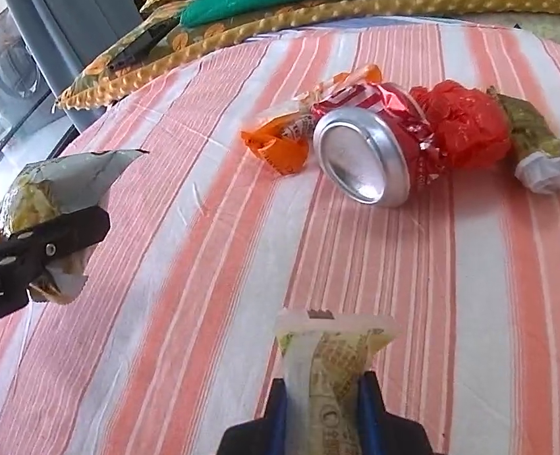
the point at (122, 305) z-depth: 24.0 cm
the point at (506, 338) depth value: 15.4 cm
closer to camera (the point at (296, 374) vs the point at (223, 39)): the point at (296, 374)
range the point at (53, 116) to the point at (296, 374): 248.0 cm
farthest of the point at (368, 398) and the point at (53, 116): the point at (53, 116)
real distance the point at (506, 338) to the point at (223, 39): 50.9 cm
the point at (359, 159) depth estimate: 20.6 cm
